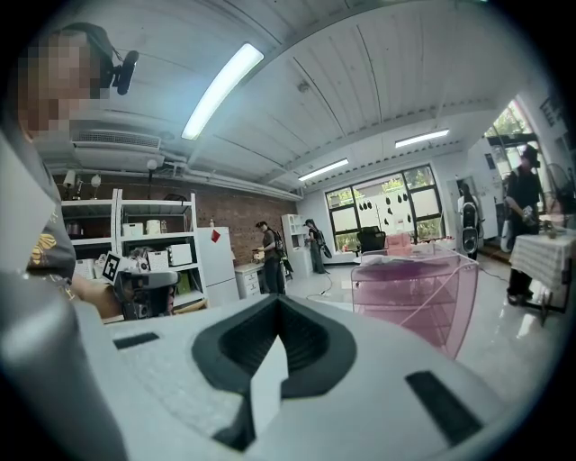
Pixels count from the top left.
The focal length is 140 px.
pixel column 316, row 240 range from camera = 154.4 in
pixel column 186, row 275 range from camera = 66.2 in
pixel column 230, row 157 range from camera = 92.9 in
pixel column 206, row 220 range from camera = 97.9 in
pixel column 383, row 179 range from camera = 137.2 in
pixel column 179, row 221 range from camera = 79.0 in
